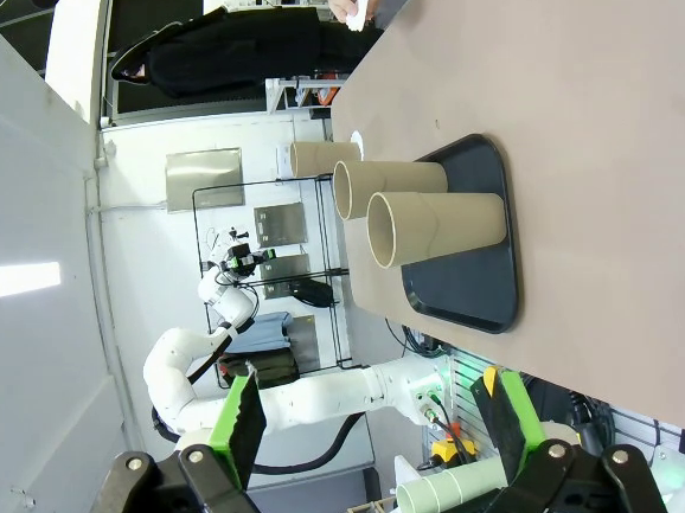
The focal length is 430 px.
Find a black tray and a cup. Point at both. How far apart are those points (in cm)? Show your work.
Black tray: at (466, 288), depth ≈ 62.5 cm
Cup: at (414, 228), depth ≈ 45.1 cm
Offset across the image ≈ 12.1 cm
Depth offset = 62.5 - 45.1 = 17.4 cm
Straight-line distance = √(offset across the image² + depth offset²) = √(12.1² + 17.4²) = 21.2 cm
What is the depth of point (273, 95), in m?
3.363
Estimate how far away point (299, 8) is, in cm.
212.6
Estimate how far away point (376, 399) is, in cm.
100.3
